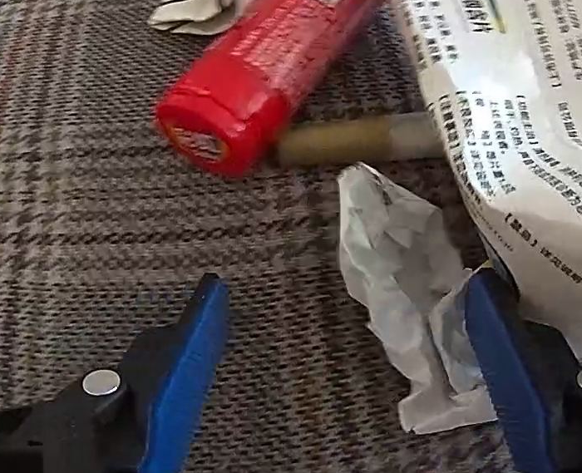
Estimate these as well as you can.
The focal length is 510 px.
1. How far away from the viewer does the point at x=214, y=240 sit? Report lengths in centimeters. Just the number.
13.8
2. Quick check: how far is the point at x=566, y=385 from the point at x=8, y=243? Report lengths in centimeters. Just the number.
14.5
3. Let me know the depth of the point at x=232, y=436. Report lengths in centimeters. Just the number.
11.9
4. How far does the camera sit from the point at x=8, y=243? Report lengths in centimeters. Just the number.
13.7
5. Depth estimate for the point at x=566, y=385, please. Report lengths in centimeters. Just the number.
7.4
